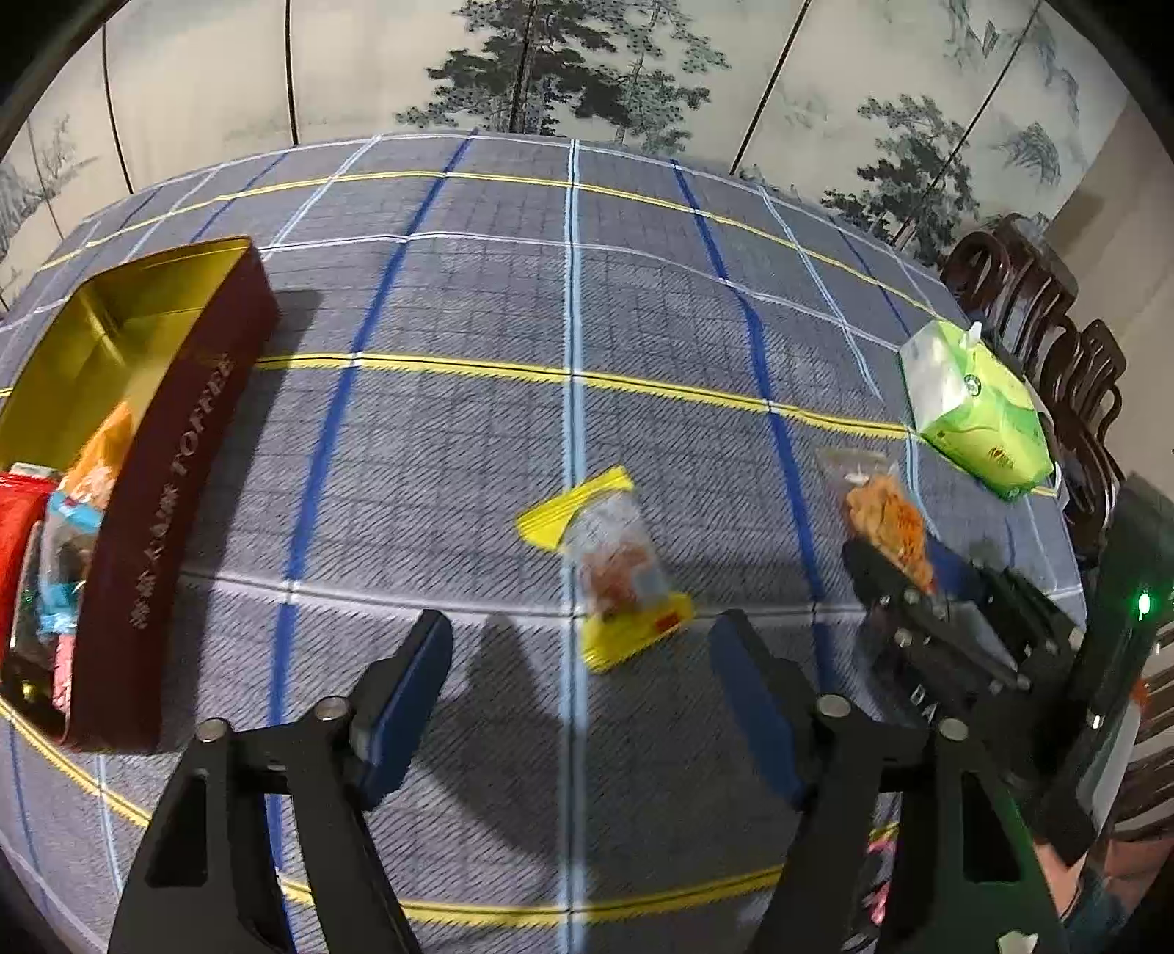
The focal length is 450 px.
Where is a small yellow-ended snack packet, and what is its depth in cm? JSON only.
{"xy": [593, 525], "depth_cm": 15.0}
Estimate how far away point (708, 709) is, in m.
0.15
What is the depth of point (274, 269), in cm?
20.4
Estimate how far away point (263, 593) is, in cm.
13.1
